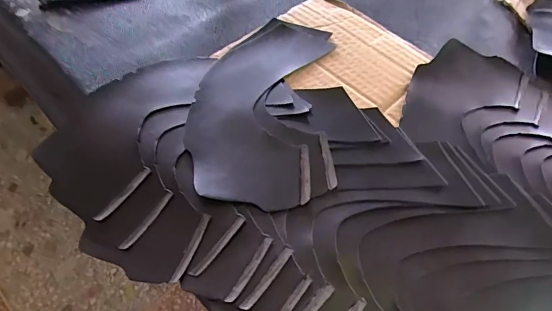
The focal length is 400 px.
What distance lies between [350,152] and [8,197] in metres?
1.102

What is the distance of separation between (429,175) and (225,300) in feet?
0.557

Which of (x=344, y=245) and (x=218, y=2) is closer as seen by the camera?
(x=344, y=245)

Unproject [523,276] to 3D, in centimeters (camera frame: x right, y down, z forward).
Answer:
(16.0, 7.8, 25.9)

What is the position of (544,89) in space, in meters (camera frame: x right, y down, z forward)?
(0.242, -0.059, 0.361)

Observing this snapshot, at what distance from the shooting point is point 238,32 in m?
0.386

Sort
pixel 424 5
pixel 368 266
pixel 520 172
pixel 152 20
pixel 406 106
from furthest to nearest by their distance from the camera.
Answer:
pixel 424 5, pixel 152 20, pixel 406 106, pixel 520 172, pixel 368 266

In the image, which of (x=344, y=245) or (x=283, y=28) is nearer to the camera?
(x=344, y=245)

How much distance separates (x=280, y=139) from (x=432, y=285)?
144 millimetres

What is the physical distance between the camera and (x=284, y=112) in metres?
0.322

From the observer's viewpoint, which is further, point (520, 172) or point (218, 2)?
point (218, 2)

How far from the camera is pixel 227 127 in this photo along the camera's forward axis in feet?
1.004

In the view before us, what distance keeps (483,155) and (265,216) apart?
6.93 inches

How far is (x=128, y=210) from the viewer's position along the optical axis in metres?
0.275

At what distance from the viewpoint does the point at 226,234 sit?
26.1cm

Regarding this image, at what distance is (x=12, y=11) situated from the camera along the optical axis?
1.244 ft

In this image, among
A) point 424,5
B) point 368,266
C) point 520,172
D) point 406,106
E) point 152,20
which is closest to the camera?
point 368,266

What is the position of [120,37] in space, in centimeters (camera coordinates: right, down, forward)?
(-14.3, -10.8, 37.0)

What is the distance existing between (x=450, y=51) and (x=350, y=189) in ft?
0.593

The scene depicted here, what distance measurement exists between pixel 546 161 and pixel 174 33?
0.335 meters

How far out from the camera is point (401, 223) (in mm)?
275

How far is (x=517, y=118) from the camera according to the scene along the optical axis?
33.8cm

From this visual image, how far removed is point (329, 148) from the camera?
0.304 metres
